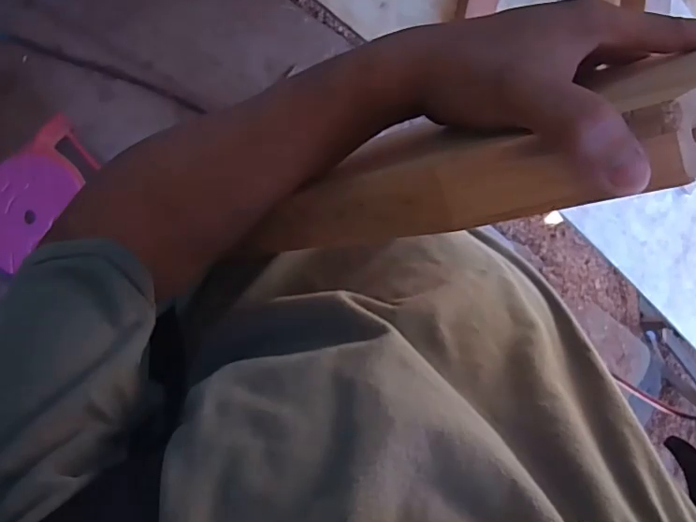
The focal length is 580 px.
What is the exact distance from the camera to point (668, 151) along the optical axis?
179mm

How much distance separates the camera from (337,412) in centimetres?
21.8

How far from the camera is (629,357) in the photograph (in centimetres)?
180.9

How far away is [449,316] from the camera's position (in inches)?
12.28

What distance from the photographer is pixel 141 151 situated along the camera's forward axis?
278mm

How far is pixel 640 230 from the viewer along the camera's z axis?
0.655 m

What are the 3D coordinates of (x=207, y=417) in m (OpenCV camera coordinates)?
(-0.055, 0.057, 0.208)

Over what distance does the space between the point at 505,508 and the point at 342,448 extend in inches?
2.67

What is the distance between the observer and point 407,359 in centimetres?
25.3

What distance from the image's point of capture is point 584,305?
5.634ft

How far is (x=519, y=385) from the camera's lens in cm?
28.7

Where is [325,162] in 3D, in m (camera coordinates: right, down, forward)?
(-0.012, -0.049, 0.289)

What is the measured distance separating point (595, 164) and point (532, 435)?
13.9 centimetres

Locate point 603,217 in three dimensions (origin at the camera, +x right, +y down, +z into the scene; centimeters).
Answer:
(30.6, -5.6, 64.5)
